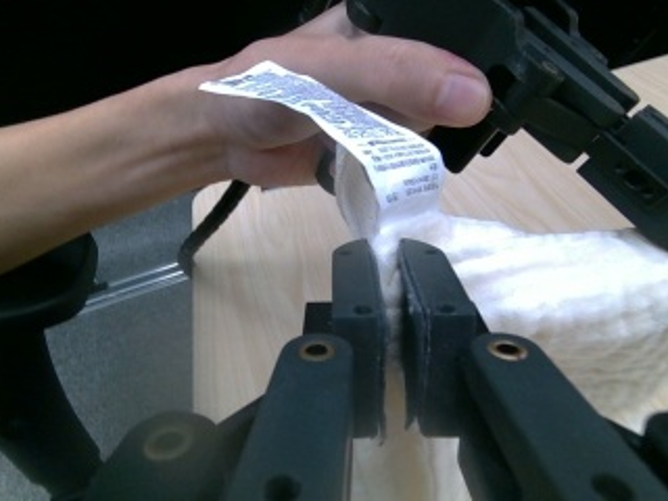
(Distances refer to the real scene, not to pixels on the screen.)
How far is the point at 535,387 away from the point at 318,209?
30.9 centimetres

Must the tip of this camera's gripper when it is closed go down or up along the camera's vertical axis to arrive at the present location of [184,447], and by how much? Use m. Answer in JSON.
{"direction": "down", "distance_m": 0.017}

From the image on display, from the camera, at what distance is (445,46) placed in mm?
139

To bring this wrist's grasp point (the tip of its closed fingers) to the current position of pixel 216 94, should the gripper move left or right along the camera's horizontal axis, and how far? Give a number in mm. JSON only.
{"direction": "left", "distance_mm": 59}

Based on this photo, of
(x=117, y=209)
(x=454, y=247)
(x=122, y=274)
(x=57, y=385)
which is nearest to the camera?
(x=454, y=247)

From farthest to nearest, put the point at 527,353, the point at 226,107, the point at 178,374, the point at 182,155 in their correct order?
the point at 178,374, the point at 182,155, the point at 226,107, the point at 527,353

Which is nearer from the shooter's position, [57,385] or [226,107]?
[226,107]

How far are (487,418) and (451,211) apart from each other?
28.1cm

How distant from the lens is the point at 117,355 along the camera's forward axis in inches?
45.06

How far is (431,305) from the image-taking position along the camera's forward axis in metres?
0.077

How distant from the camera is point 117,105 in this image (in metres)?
0.208

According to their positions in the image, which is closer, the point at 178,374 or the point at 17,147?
the point at 17,147

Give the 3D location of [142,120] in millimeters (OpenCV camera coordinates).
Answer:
(-85, -58, 203)

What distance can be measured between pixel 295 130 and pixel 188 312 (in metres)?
1.108

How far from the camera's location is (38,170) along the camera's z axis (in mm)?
223

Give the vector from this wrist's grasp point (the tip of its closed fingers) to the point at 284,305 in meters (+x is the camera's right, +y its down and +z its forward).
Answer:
(-0.043, 0.030, 0.184)

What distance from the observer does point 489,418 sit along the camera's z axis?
2.40 inches

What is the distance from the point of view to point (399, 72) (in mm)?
138

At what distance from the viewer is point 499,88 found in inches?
5.24

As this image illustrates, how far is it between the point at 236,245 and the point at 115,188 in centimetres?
13.4

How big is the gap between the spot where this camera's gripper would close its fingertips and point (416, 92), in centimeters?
6.1

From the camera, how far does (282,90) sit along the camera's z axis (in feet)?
0.471

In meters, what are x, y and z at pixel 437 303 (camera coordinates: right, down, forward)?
(0.018, 0.009, 0.078)

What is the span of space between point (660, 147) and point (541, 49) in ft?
0.144

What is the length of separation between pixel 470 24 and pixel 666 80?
15.32 inches

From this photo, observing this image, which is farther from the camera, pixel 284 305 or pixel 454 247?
pixel 284 305

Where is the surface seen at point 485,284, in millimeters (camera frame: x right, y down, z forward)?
(38, 9, 112)
